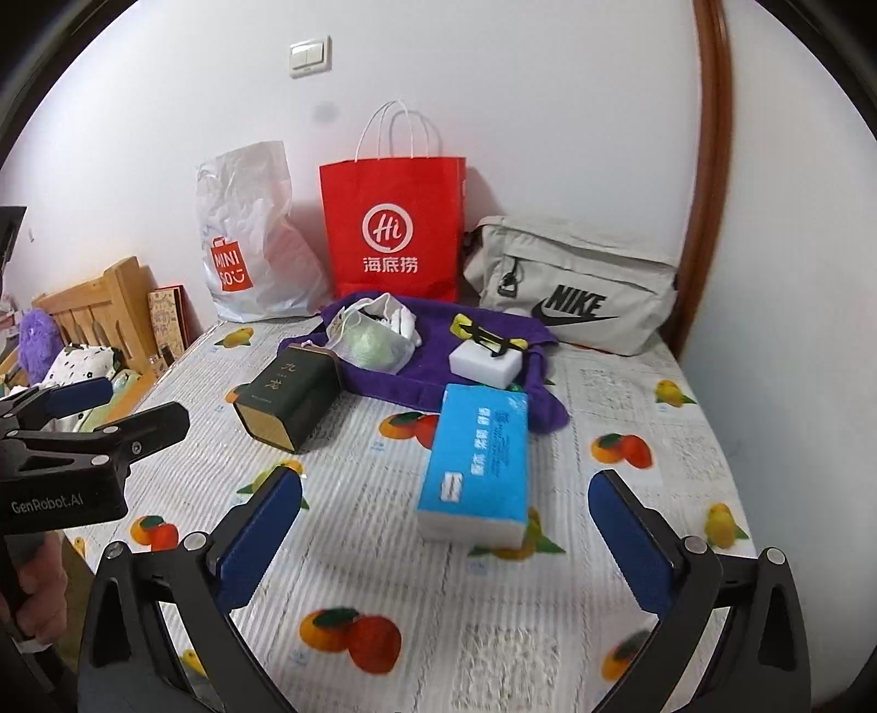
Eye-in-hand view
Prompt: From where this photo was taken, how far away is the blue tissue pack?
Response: Roughly 25.5 centimeters

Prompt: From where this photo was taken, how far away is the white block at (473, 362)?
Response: Roughly 42.2 centimeters

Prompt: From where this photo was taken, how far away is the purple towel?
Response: Roughly 39.7 centimeters

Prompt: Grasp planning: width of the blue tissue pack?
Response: Roughly 8.5 centimeters

